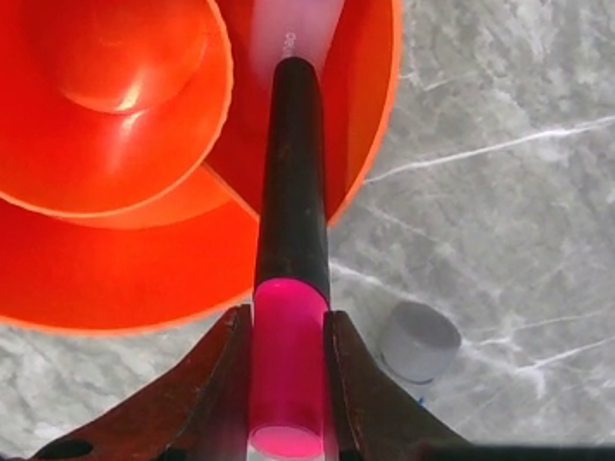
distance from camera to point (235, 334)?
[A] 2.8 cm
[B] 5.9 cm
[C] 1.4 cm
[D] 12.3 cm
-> D
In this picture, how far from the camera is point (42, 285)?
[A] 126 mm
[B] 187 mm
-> B
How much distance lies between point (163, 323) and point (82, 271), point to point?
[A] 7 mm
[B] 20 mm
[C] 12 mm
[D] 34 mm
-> D
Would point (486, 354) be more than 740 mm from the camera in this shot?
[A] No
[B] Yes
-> A
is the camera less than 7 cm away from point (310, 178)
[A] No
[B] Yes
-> A
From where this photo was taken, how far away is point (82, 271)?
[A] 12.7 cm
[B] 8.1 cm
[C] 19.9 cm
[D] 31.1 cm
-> C
